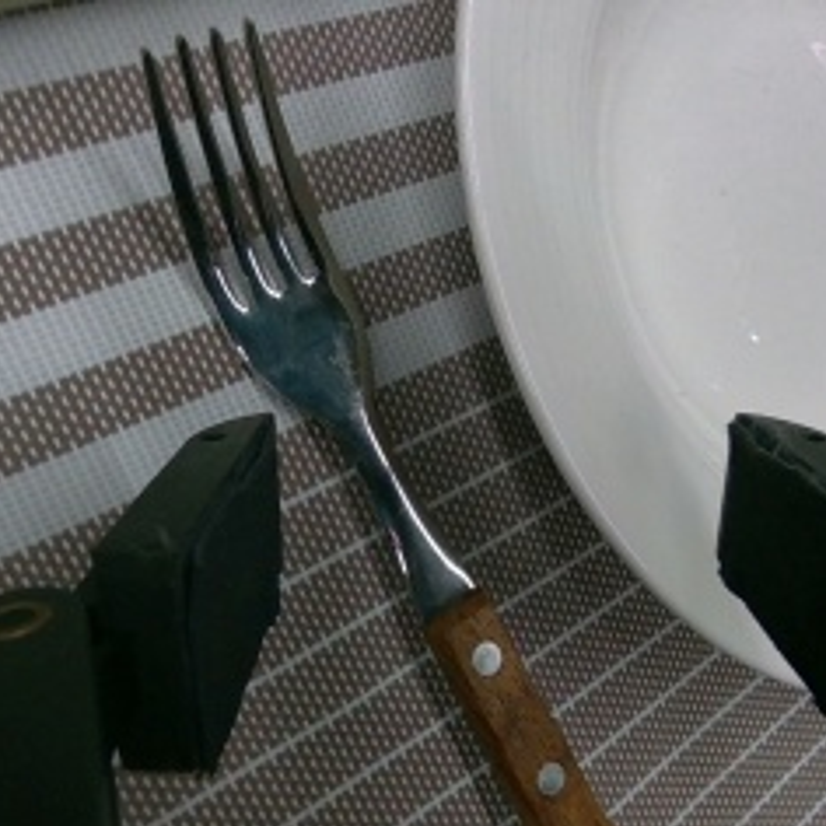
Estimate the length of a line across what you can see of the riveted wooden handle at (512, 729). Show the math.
True span ≈ 1.3 cm
Opposite edges: (484, 744), (546, 711)
Span in pixels = √((546 - 484)² + (744 - 711)²) = 70 px
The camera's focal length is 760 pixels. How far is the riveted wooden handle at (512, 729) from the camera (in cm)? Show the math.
Depth = focal length × true span / span in pixels = 760 × 1.3 / 70 = 14.1 cm
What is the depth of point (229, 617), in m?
0.077
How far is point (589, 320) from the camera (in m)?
0.128
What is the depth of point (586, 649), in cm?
15.9
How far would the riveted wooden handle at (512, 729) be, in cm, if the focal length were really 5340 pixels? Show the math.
Depth = focal length × true span / span in pixels = 5340 × 1.3 / 70 = 99.2 cm
